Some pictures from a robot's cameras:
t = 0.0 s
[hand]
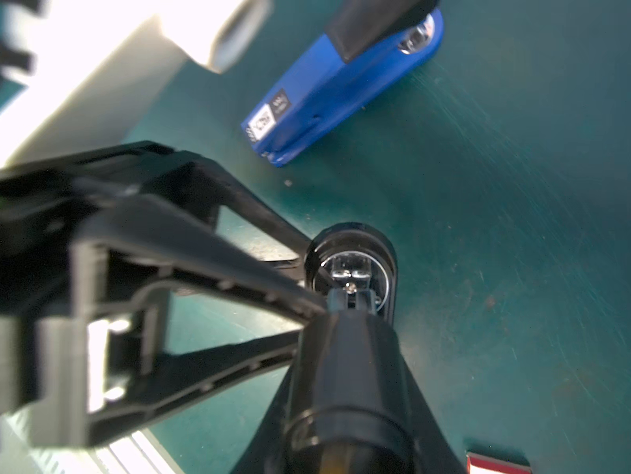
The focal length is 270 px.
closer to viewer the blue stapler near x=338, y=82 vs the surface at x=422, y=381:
The blue stapler near x=338, y=82.
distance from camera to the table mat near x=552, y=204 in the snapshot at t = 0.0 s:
6.1 inches.
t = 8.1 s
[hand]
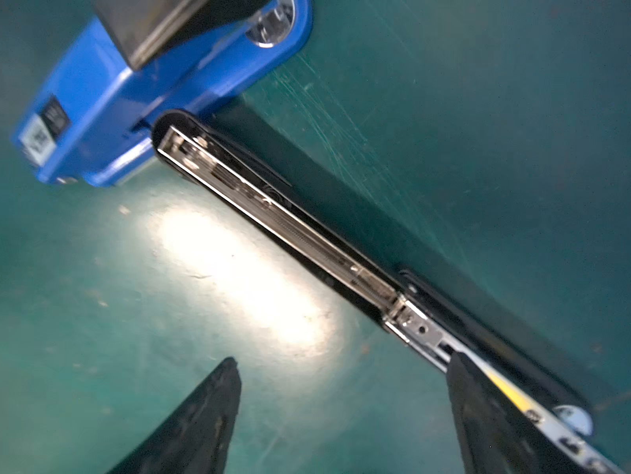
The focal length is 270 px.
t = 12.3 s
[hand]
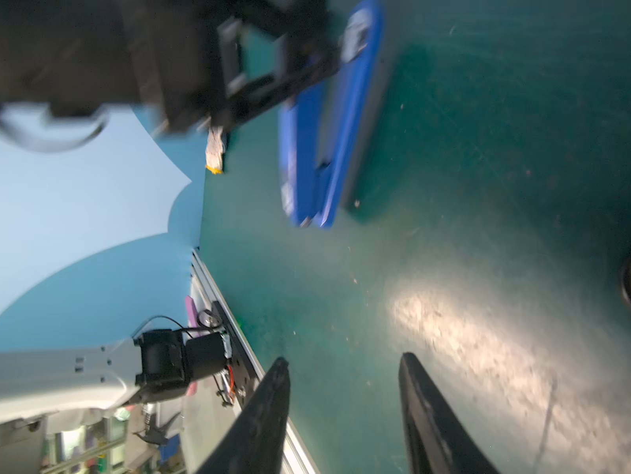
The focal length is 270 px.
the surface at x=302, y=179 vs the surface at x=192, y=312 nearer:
The surface at x=302, y=179.
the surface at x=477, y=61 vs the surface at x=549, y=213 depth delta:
0.8 inches.
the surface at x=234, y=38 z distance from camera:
4.5 inches.
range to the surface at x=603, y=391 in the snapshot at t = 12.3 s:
4.3 inches.
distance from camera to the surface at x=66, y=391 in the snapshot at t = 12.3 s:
12.3 inches.
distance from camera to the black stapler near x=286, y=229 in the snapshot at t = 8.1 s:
5.3 inches.
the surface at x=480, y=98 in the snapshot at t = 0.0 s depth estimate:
6.4 inches.
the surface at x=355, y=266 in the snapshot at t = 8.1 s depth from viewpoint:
5.3 inches.
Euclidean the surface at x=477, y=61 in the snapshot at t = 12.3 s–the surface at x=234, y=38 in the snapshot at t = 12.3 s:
5.2 inches.
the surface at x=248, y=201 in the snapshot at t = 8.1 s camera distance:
5.3 inches.
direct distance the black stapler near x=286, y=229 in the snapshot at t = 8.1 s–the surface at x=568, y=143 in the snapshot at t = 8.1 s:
5.9 inches.
